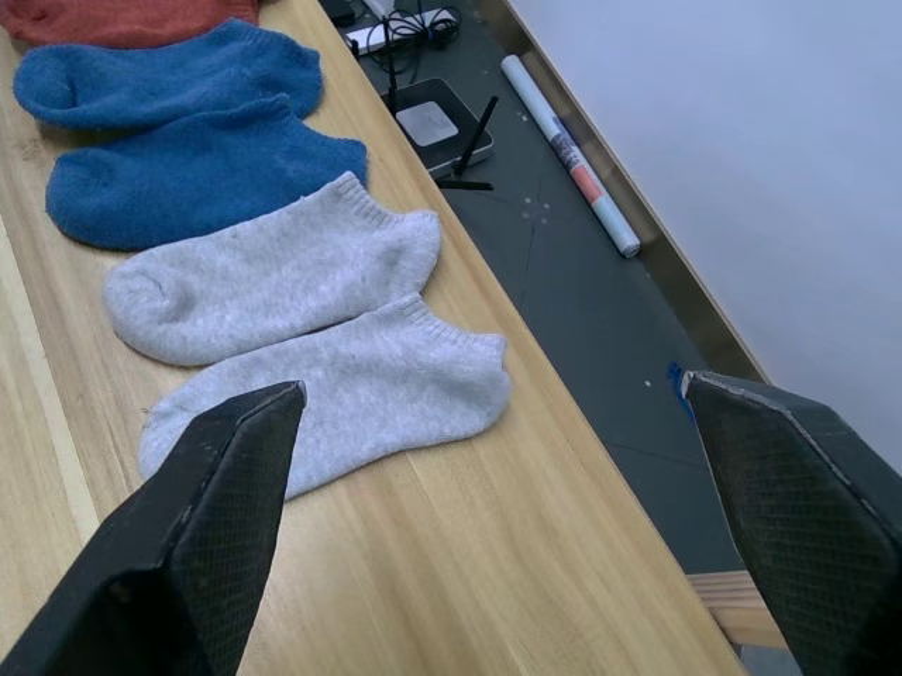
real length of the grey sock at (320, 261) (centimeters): 19.8
